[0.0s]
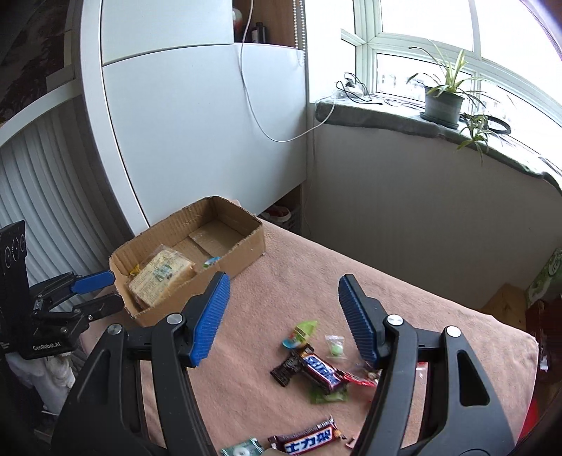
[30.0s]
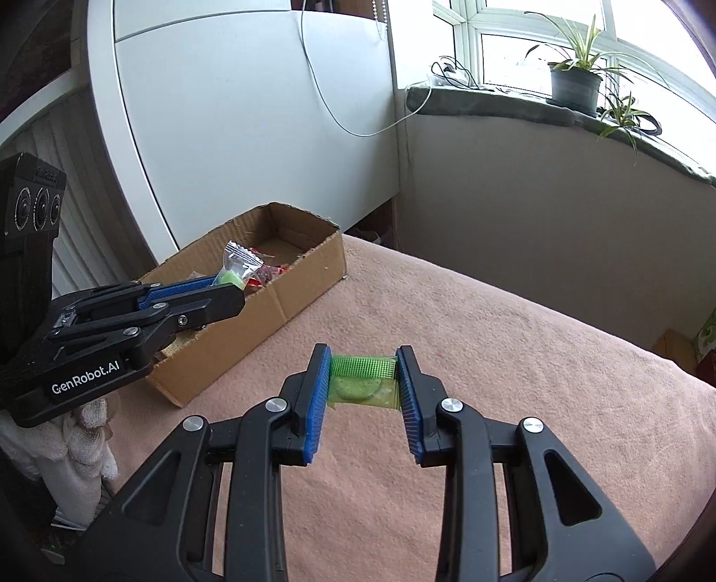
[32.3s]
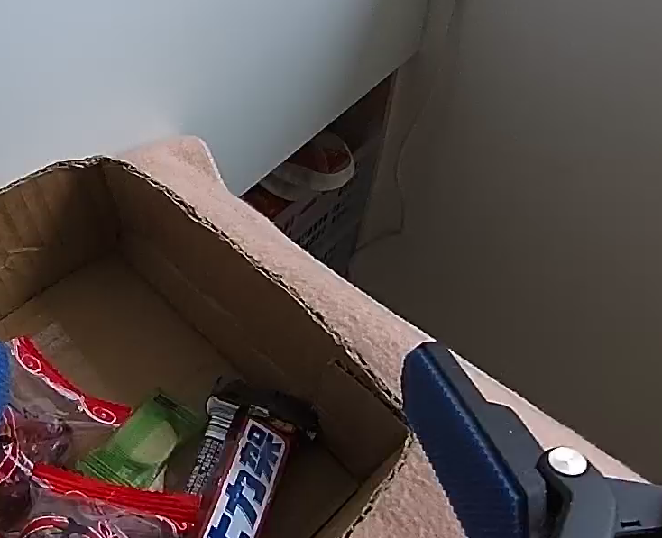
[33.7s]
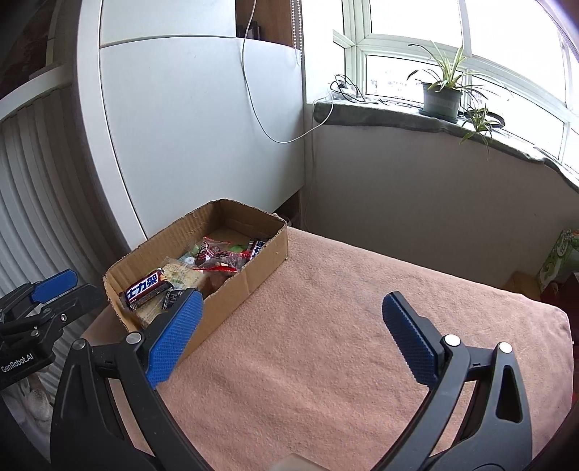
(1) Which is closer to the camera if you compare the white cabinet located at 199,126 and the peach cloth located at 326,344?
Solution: The nearer to the camera, of the white cabinet located at 199,126 and the peach cloth located at 326,344, is the peach cloth.
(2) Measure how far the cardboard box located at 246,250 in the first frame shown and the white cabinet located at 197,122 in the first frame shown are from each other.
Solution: As the crow flies, the cardboard box located at 246,250 in the first frame shown to the white cabinet located at 197,122 in the first frame shown is 30.0 cm.
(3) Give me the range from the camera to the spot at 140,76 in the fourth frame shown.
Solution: Along the camera's viewing axis, the spot at 140,76 in the fourth frame shown is 23.0 cm out.
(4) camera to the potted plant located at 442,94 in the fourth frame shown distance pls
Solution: The photo places the potted plant located at 442,94 in the fourth frame shown at a depth of 47.9 cm.
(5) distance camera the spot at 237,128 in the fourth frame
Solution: By my estimate, the spot at 237,128 in the fourth frame is 47.4 cm from the camera.
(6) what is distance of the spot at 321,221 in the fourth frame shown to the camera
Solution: From the lens, the spot at 321,221 in the fourth frame shown is about 92.7 cm away.
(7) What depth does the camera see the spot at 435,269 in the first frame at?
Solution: The z-distance from the camera to the spot at 435,269 in the first frame is 67.4 cm.
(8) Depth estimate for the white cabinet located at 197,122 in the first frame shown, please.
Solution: The scene depth at the white cabinet located at 197,122 in the first frame shown is 41.1 cm.
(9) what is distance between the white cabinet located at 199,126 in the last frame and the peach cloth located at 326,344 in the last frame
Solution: The 3D distance between the white cabinet located at 199,126 in the last frame and the peach cloth located at 326,344 in the last frame comes to 42.8 cm.
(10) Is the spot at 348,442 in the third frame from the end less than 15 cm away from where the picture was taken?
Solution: No.
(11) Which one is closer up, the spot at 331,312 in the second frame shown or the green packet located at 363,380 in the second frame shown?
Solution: Comparing how far the spot at 331,312 in the second frame shown and the green packet located at 363,380 in the second frame shown are from the camera, the nearer is the green packet located at 363,380 in the second frame shown.
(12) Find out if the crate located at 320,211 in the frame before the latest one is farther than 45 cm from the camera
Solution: Yes.
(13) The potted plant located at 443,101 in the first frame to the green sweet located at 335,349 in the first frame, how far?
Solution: The distance from the potted plant located at 443,101 in the first frame to the green sweet located at 335,349 in the first frame is 70.8 cm.
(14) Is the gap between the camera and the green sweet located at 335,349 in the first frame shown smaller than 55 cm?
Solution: Yes.
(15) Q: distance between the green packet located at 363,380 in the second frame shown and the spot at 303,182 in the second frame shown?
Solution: A straight line from the green packet located at 363,380 in the second frame shown to the spot at 303,182 in the second frame shown would be 47.6 cm long.
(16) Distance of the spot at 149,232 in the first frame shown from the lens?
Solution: The distance between the lens and the spot at 149,232 in the first frame shown is 36.1 cm.
